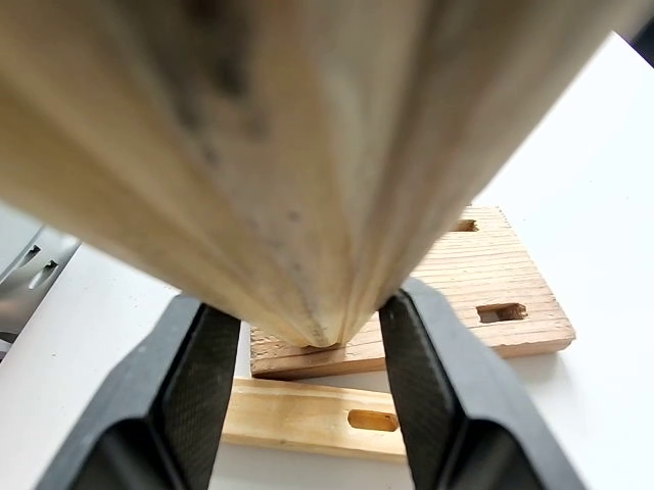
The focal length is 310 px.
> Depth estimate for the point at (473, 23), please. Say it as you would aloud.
Thirty-two millimetres.
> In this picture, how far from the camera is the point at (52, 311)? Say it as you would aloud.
Two hundred thirty-nine millimetres.
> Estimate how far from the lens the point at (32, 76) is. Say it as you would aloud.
Thirty-one millimetres.
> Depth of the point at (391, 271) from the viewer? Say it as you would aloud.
Sixty-four millimetres.
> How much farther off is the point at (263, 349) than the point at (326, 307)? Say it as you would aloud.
Sixty-five millimetres.
